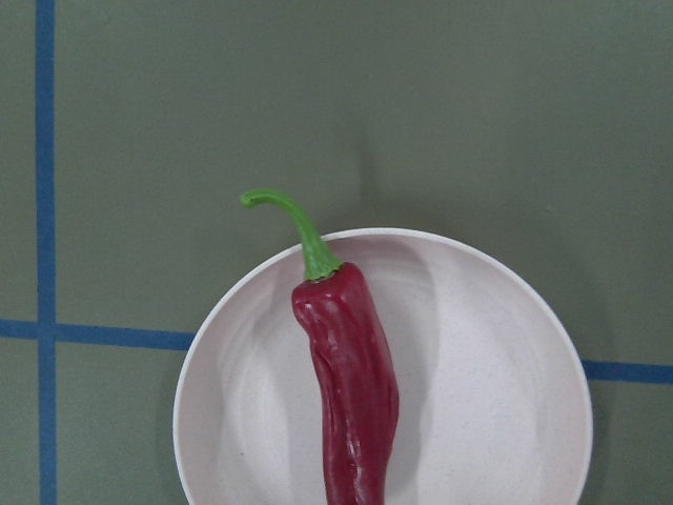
Need the farther of the spot at 196,168 and the spot at 529,290 from the camera. Reply in plain English.

That's the spot at 196,168.

Depth to the spot at 245,56, please. No need to be exact. Reply in plain English.

Somewhere near 243 mm.

Depth estimate for the spot at 552,438, please. No need to be exact. Reply in plain English.

It's about 242 mm away.

Is the spot at 310,58 at less than 100 mm from the camera? Answer yes or no.

No

Range to the spot at 241,223? No need to be exact. Reply in plain English.

Somewhere near 253 mm.

Range to the spot at 394,99? No need to be exact. Reply in plain English.

Roughly 241 mm.

Estimate the real-world distance between the spot at 394,99 and the spot at 529,290. No need to be exact. Reply in plain English.

Looks like 111 mm.

